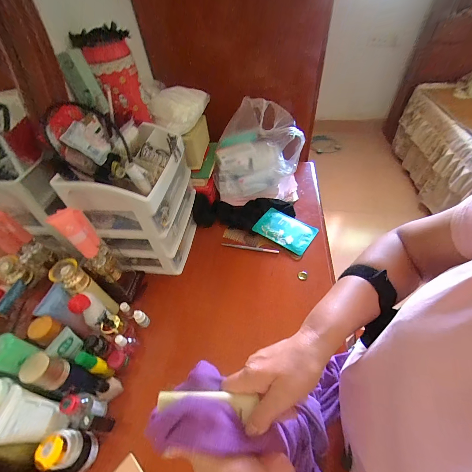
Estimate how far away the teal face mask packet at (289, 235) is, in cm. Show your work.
Opposite edges: (260, 217), (310, 244)
True span across the line of sight ~ 14.9 cm
Span in pixels = sqrt((310 - 260)**2 + (244 - 217)**2) = 57 px
Focal length ~ 250 px
Depth = focal length * true span / span in pixels = 250 * 14.9 / 57 = 65.4 cm
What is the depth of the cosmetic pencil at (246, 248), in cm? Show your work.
Opposite edges: (221, 244), (279, 252)
True span across the line of sight ~ 14.9 cm
Span in pixels = sqrt((279 - 221)**2 + (252 - 244)**2) = 59 px
Depth = focal length * true span / span in pixels = 250 * 14.9 / 59 = 63.1 cm
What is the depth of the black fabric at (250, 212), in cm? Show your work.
Opposite edges: (192, 209), (295, 217)
True span across the line of sight ~ 28.4 cm
Span in pixels = sqrt((295 - 192)**2 + (217 - 209)**2) = 103 px
Depth = focal length * true span / span in pixels = 250 * 28.4 / 103 = 68.9 cm
